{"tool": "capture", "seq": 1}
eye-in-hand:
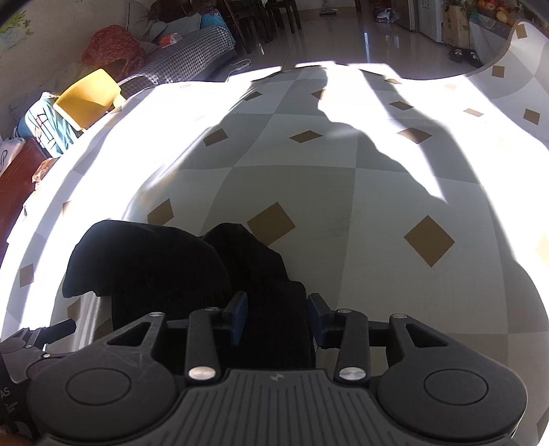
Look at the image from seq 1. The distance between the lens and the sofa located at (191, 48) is 47.0 inches.
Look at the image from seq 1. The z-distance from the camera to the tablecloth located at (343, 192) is 11.2 inches.
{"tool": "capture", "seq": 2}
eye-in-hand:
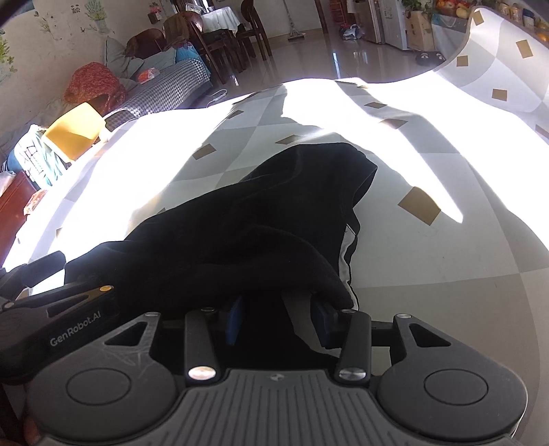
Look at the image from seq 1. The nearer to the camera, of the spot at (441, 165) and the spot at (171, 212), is the spot at (441, 165).
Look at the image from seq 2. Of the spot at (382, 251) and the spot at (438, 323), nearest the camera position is the spot at (438, 323).
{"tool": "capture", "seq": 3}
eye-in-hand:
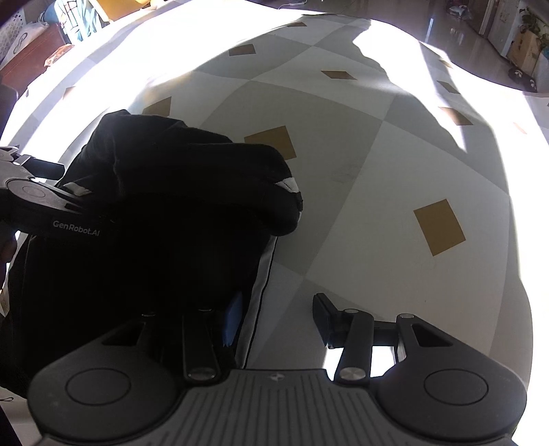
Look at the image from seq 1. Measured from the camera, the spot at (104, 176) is 19.3 inches away.
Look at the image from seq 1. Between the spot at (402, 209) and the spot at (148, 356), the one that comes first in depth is the spot at (148, 356).
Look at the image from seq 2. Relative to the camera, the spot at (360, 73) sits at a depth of 55.1 inches.
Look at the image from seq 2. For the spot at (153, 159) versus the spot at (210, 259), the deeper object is the spot at (153, 159).
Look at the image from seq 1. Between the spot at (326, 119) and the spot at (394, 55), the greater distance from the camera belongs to the spot at (394, 55).
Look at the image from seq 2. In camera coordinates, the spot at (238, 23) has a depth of 69.8 inches.
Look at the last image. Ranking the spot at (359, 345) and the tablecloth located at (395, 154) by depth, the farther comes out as the tablecloth located at (395, 154).
